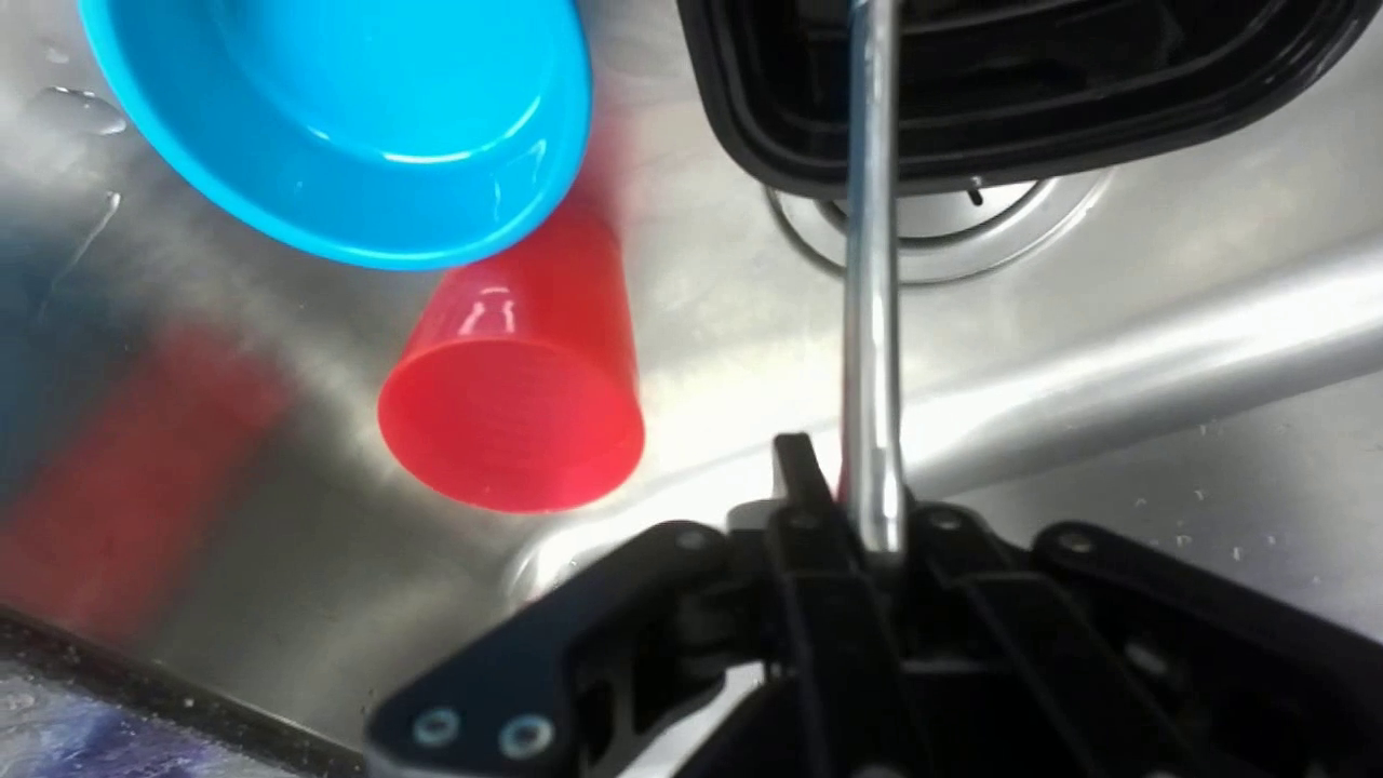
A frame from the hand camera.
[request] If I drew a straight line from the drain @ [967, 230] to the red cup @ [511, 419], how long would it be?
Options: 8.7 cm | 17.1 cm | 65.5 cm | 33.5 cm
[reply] 17.1 cm
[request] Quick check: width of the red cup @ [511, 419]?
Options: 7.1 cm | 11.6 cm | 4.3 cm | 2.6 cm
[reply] 7.1 cm
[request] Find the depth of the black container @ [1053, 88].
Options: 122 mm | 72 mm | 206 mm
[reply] 206 mm
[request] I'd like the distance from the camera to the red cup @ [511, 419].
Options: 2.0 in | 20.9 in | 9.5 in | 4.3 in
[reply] 9.5 in
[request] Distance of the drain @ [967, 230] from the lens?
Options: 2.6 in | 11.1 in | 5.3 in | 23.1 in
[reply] 11.1 in
